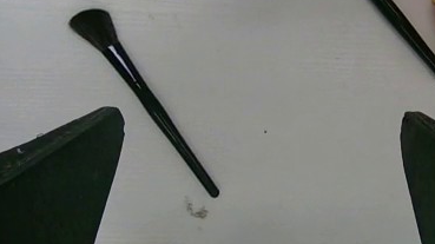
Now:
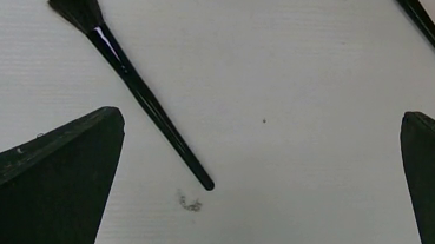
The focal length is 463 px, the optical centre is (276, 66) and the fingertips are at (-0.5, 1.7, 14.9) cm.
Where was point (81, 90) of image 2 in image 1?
[98, 102]
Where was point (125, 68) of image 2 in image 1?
[137, 83]
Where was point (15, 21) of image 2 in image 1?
[40, 41]
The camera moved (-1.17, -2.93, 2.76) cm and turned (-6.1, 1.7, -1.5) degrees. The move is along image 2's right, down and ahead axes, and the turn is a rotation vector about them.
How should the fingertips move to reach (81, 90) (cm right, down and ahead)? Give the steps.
Same point in image 1: (98, 102)
Lens distortion: small
Corrected for the turn = (98, 102) rotated by (6.1, -1.7, 1.5) degrees = (82, 48)
Disparity in y = 48 − 90 = -42 px
Pixels from centre = 48 − 66 = -18 px
Depth = (focal length × move down − pixels from centre × move ahead) / disparity = (463 × (-2.93) − (-18) × 2.76) / (-42) = (-1356.59 − (-49.68)) / (-42) = -1306.91 / (-42) = 31.1 cm
Right of the camera = (x − centre x) × depth / focal length = (81 − 276) × 31.1 / 463 = -13.1 cm
Down from the camera = (y − centre y) × depth / focal length = (90 − 66) × 31.1 / 463 = 1.6 cm
From the fingertips = (right, down, depth) − fingertips = (-13.1, 1.6, 31.1) − (-0.5, 1.7, 14.9) = (-12.6, -0.1, 16.2) cm
Between the fingers? no
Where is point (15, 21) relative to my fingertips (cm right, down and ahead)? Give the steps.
Same point in image 1: (40, 41)
Lens distortion: small
Corrected for the turn = (40, 41) rotated by (6.1, -1.7, 1.5) degrees = (21, -16)
Disparity in y = -16 − 21 = -37 px
Pixels from centre = -16 − 66 = -82 px
Depth = (focal length × move down − pixels from centre × move ahead) / disparity = (463 × (-2.93) − (-82) × 2.76) / (-37) = (-1356.59 − (-226.32)) / (-37) = -1130.27 / (-37) = 30.5 cm
Right of the camera = (x − centre x) × depth / focal length = (15 − 276) × 30.5 / 463 = -17.2 cm
Down from the camera = (y − centre y) × depth / focal length = (21 − 66) × 30.5 / 463 = -3.0 cm
From the fingertips = (right, down, depth) − fingertips = (-17.2, -3.0, 30.5) − (-0.5, 1.7, 14.9) = (-16.7, -4.7, 15.6) cm
Between the fingers? no
